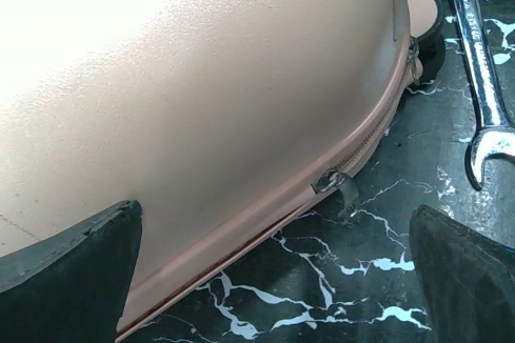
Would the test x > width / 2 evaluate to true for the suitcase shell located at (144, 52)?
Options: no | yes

no

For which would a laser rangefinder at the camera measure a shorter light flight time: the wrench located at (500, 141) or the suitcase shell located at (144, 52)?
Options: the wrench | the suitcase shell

the suitcase shell

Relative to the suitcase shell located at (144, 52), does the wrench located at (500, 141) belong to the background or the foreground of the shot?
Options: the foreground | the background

the background

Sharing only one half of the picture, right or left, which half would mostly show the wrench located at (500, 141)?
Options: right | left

right

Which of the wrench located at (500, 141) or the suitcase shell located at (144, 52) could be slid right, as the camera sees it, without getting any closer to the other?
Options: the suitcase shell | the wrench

the wrench

